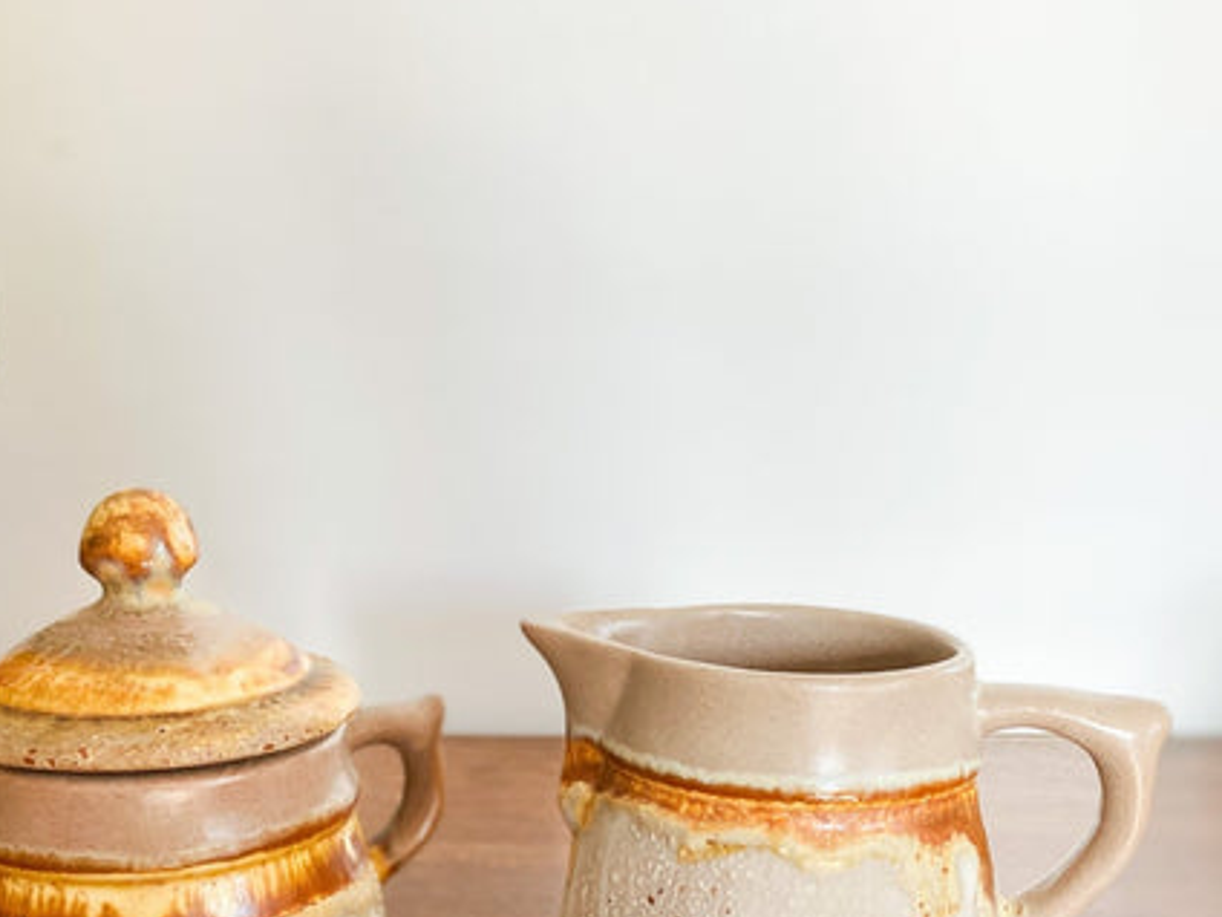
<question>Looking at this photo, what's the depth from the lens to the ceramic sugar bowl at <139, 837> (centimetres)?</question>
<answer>42.2 cm</answer>
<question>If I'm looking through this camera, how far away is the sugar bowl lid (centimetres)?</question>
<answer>42.9 cm</answer>
